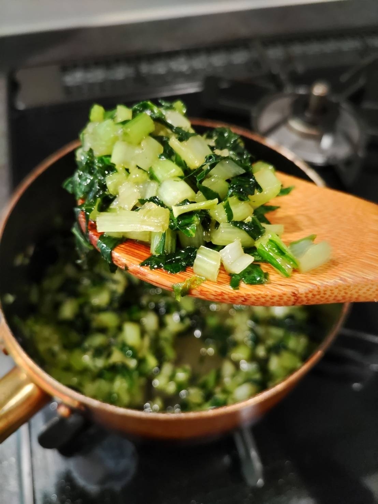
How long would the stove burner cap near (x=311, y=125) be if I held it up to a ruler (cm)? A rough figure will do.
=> roughly 8cm
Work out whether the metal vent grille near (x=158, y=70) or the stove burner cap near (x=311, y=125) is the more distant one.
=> the metal vent grille
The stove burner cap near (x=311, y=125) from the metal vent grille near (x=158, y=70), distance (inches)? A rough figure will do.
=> roughly 6in
